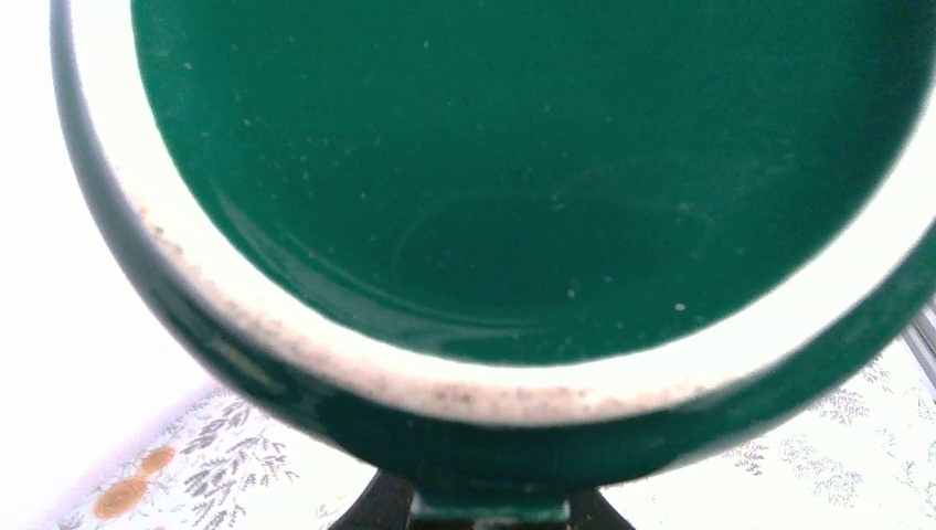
Is the green mug positioned less than 1.4 in from the arm's fingertips? Answer: no
